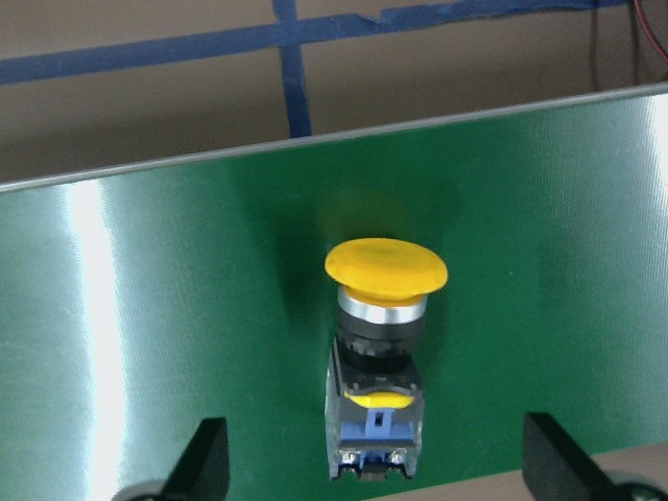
Input: Range to the point at [547, 132]? No need to be exact. Tell me briefly.
Output: 17 cm or so.
Input: what is distance of the point at [388, 352] to the camera
No need to be exact. Tell me briefly.
Output: Somewhere near 16 cm.
Input: Give me the depth of the point at [157, 400]. No need to be exact. Tell me briefly.
Output: Approximately 18 cm.
Input: Which of the two, the point at [486, 133] or the point at [241, 75], is further from the camera? Answer in a sentence.
Output: That's the point at [241, 75].
Input: Estimate depth: the point at [241, 110]. No need to be exact. Tell me briefly.
Output: About 22 cm from the camera.
Input: What depth does the camera see the point at [223, 123] at? No need to be exact. Tell me briefly.
Output: Looks like 22 cm.
